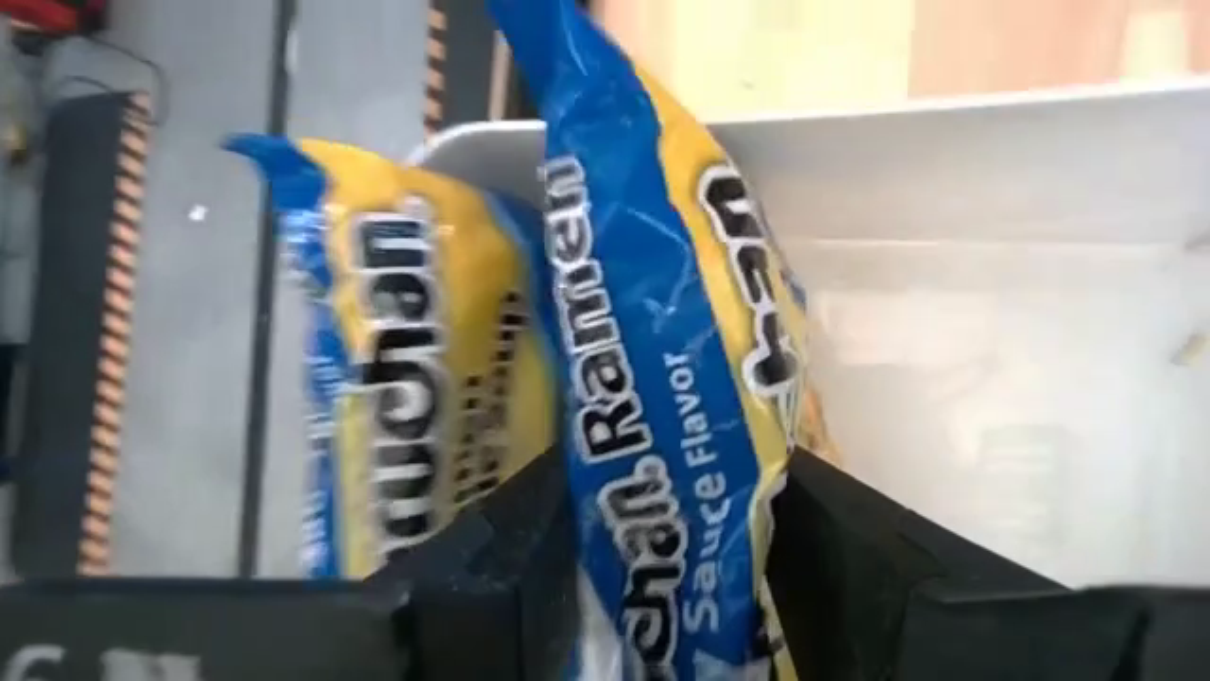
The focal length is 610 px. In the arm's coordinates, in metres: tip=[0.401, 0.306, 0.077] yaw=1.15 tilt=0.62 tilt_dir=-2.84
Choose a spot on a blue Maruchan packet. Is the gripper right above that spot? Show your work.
Blue Maruchan packet: pixel (677, 294)
Going straight down, the gripper lands at: (667, 453)
Offset right in the picture ~ 0.013 m
Offset up in the picture ~ 0.023 m
Picture right, in the arm's axes = (cos(yaw), sin(yaw)) = (cos(1.15), sin(1.15)) = (0.408, 0.913)
Picture up, in the arm's axes = (-sin(yaw), cos(yaw)) = (-0.913, 0.408)
Move = offset right * picture right + offset up * picture up = 0.013 * (0.408, 0.913) + 0.023 * (-0.913, 0.408) = (-0.016, 0.021) m
New position = tip + move = (0.401, 0.306) + (-0.016, 0.021) = (0.385, 0.327) m
Length of the move = sqrt((-0.016)**2 + 0.021**2) = 0.026 m
Lined up (within 0.02 m)? 0.026 >= 0.02, so no
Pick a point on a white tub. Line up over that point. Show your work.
White tub: pixel (989, 224)
Going straight down, the gripper lands at: (667, 453)
Offset right in the picture ~ 0.060 m
Offset up in the picture ~ 0.053 m
Picture right, in the arm's axes = (cos(yaw), sin(yaw)) = (cos(1.15), sin(1.15)) = (0.408, 0.913)
Picture up, in the arm's axes = (-sin(yaw), cos(yaw)) = (-0.913, 0.408)
Move = offset right * picture right + offset up * picture up = 0.060 * (0.408, 0.913) + 0.053 * (-0.913, 0.408) = (-0.024, 0.076) m
New position = tip + move = (0.401, 0.306) + (-0.024, 0.076) = (0.377, 0.382) m
Length of the move = sqrt((-0.024)**2 + 0.076**2) = 0.080 m
Already lined up (within 0.02 m)? 0.080 >= 0.02, so no
